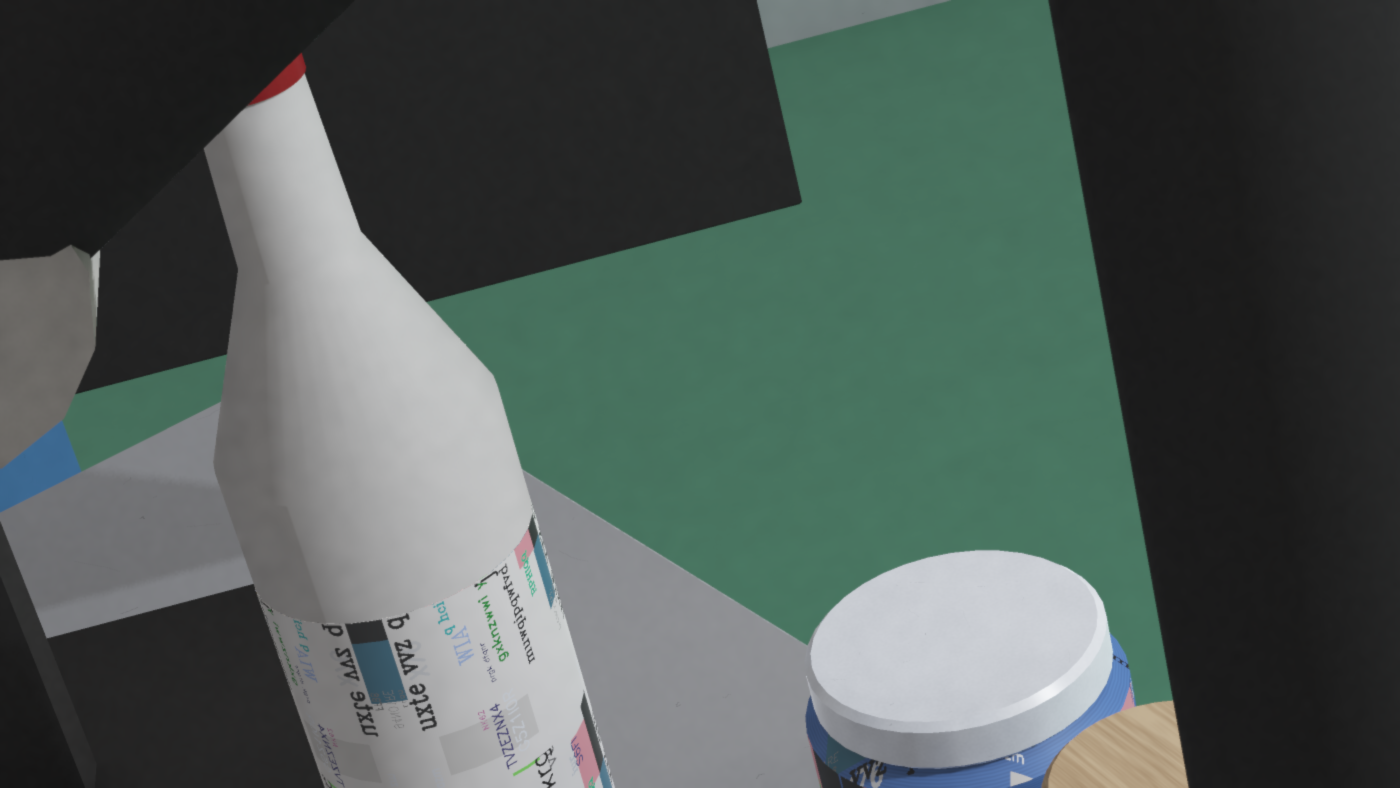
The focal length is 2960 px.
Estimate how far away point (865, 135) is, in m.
3.108
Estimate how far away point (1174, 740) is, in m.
0.692
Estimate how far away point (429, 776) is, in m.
0.774
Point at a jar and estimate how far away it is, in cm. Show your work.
Pixel: (960, 674)
Endpoints: (805, 669), (1129, 669)
Apparent size = 1129 - 805 = 324 px
Actual size ≈ 8.5 cm
Distance from the camera = focal length × actual size / apparent size = 2960 × 8.5 / 324 = 77.7 cm
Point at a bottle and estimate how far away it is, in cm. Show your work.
Pixel: (381, 494)
Endpoints: (221, 490), (503, 407)
Apparent size = √((503 - 221)² + (490 - 407)²) = 294 px
Actual size ≈ 7.4 cm
Distance from the camera = focal length × actual size / apparent size = 2960 × 7.4 / 294 = 74.5 cm
